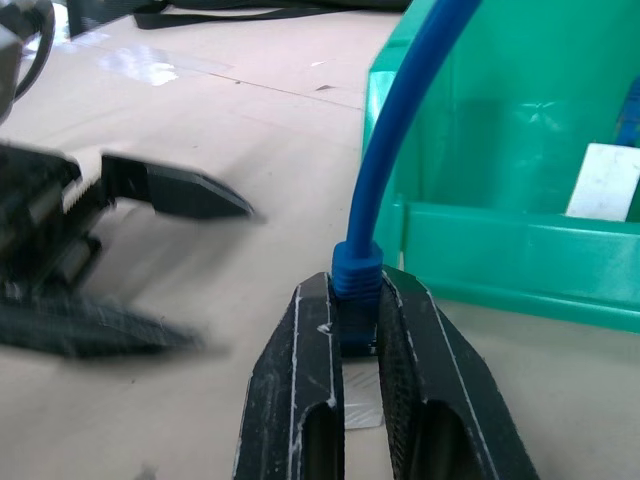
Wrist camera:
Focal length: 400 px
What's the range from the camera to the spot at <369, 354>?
Roughly 0.093 metres.
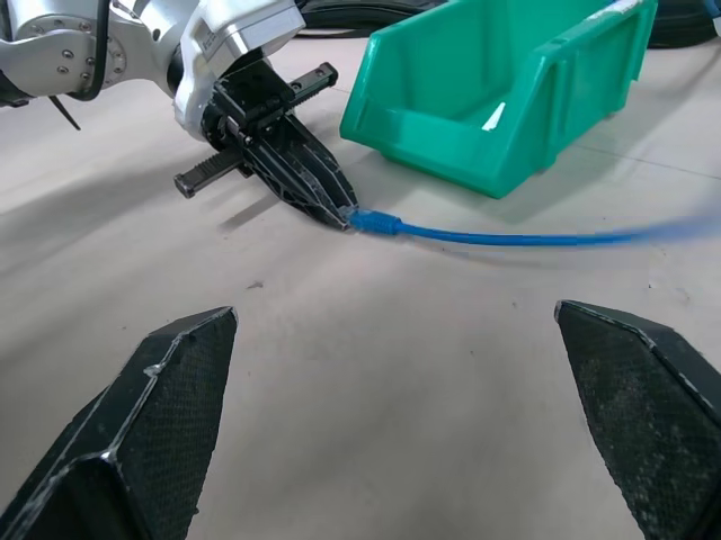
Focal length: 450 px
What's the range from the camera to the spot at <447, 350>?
Roughly 0.161 metres.
